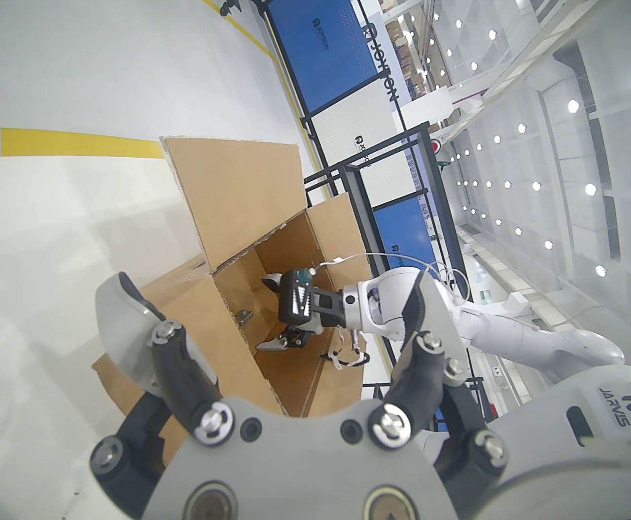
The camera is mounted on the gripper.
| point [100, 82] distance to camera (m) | 0.95 |
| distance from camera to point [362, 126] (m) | 2.79 |
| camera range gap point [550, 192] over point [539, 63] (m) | 0.66 |
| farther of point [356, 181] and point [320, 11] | point [320, 11] |
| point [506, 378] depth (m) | 3.83 |
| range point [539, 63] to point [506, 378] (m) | 5.06 |
